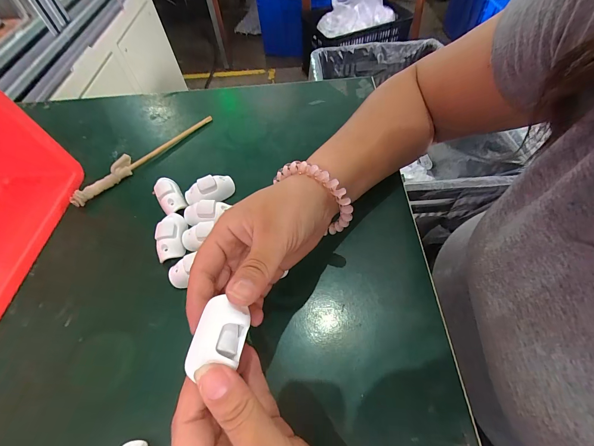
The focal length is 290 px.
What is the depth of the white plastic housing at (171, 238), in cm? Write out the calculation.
Opposite edges: (171, 213), (171, 259)
True size ≈ 4.5 cm
Apparent size = 259 - 213 = 46 px
Depth = focal length × true size / apparent size = 290 × 4.5 / 46 = 28.4 cm
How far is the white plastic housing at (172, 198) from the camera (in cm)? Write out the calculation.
Opposite edges: (159, 178), (177, 211)
True size ≈ 4.1 cm
Apparent size = √((177 - 159)² + (211 - 178)²) = 38 px
Depth = focal length × true size / apparent size = 290 × 4.1 / 38 = 31.3 cm
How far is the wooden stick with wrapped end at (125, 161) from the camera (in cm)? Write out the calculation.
Opposite edges: (73, 205), (207, 116)
True size ≈ 20.3 cm
Apparent size = √((207 - 73)² + (205 - 116)²) = 161 px
Depth = focal length × true size / apparent size = 290 × 20.3 / 161 = 36.6 cm
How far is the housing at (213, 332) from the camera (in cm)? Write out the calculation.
Opposite edges: (222, 294), (193, 381)
True size ≈ 5.2 cm
Apparent size = √((222 - 193)² + (381 - 294)²) = 92 px
Depth = focal length × true size / apparent size = 290 × 5.2 / 92 = 16.4 cm
